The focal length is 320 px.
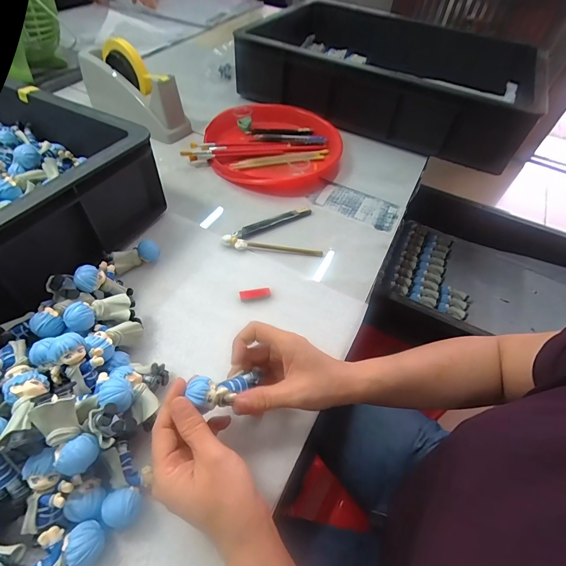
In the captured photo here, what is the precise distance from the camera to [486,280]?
808 millimetres

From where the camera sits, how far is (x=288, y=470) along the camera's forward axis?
279 mm

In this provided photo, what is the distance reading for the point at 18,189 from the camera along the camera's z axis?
388mm

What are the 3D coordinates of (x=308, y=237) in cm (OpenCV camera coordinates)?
(3.8, -6.8, 46.8)

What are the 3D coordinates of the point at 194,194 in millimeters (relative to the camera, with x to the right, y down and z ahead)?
(-145, -145, 520)

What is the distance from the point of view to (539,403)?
0.791ft

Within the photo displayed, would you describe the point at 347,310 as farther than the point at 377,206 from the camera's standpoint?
No

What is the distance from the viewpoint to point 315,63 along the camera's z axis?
0.62m

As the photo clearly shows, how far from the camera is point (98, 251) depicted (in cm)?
38.6

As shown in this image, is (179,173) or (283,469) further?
(179,173)

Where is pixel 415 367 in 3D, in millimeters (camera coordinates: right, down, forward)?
(134, 86, 323)

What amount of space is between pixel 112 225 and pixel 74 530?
303 mm

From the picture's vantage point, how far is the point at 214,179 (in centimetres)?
54.5

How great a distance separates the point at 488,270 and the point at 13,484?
0.96 m

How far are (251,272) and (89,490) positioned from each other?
26.5cm

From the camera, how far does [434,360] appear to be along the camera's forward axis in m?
0.33

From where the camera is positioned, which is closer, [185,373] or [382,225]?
[185,373]

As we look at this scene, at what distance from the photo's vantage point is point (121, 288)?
358 mm

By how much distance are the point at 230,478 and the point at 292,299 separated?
0.710 ft

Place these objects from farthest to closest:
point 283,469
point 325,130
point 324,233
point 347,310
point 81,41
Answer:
point 81,41 → point 325,130 → point 324,233 → point 347,310 → point 283,469

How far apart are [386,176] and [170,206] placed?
15.42 inches

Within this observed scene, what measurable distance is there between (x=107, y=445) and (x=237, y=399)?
3.95 inches

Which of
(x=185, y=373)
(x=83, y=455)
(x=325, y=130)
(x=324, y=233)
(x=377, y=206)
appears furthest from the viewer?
(x=325, y=130)
